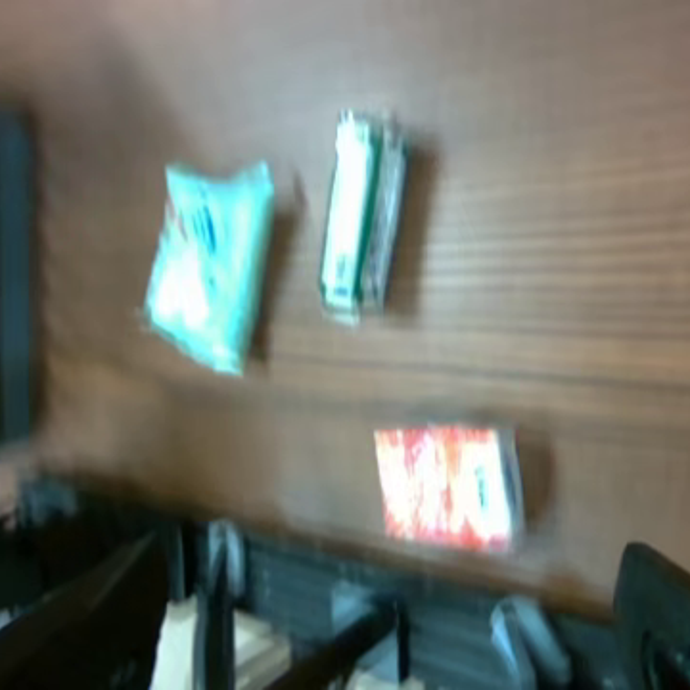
How far does the green packet located at column 207, row 276 lie from the point of view of this shot (cm)? Answer: 38.9cm.
How far laterally do the gripper fingers have to travel to be aligned with the green packet located at column 207, row 276 (cm)? Answer: Left by 11.7cm.
